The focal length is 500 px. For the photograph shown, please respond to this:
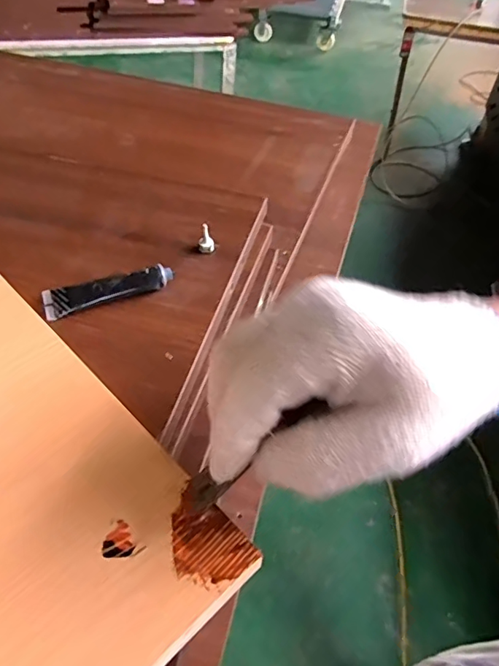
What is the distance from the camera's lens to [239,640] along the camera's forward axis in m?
1.281

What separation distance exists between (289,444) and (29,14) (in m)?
2.125

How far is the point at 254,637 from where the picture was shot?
1.299 metres

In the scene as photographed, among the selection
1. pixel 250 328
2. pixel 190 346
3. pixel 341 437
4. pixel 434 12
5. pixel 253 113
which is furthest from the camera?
pixel 434 12

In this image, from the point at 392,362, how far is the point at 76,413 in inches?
7.09

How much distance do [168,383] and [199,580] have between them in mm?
128

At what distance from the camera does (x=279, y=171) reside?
2.706ft

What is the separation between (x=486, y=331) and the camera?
23.4cm

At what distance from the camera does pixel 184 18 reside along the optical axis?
6.094 feet

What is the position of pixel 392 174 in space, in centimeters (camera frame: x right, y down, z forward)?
(71.4, -79.5, 252.7)

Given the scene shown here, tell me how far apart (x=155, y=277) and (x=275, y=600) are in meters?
1.265

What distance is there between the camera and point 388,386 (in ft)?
0.666

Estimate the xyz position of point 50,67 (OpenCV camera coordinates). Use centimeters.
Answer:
(-40.8, -54.4, 103.5)

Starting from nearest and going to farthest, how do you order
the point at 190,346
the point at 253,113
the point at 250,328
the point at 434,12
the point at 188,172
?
1. the point at 250,328
2. the point at 190,346
3. the point at 188,172
4. the point at 253,113
5. the point at 434,12

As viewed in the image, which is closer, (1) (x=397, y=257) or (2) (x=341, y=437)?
(2) (x=341, y=437)

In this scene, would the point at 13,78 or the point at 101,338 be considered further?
the point at 13,78

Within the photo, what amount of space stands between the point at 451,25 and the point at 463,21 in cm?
5.4

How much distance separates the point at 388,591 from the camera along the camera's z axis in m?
1.442

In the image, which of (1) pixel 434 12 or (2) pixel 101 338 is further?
(1) pixel 434 12

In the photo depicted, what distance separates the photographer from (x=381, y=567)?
4.844ft

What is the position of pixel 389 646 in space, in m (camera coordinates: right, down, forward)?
(0.382, 0.852, 1.371)

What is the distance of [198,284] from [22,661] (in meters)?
0.253

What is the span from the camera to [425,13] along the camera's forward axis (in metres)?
2.054
